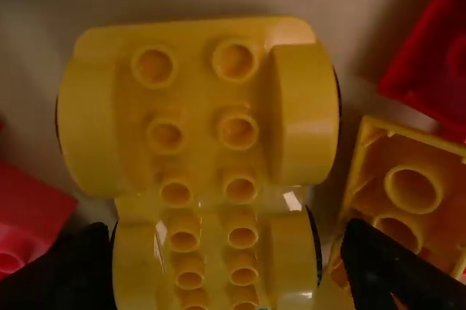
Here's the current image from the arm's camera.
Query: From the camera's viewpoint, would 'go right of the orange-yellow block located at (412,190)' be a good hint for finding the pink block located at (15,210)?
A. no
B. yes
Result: A
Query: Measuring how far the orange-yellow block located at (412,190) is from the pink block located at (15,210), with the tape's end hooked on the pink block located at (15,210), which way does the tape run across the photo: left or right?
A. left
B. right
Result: B
